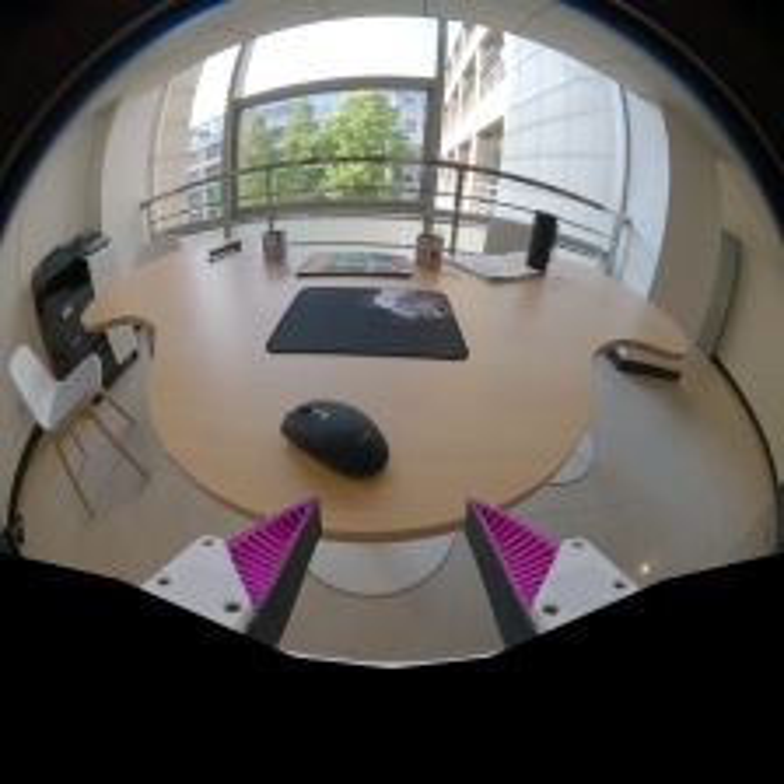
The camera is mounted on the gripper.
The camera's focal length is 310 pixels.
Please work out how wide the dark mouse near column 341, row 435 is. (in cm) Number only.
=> 5.4
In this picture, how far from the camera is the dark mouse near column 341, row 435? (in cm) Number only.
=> 26.1
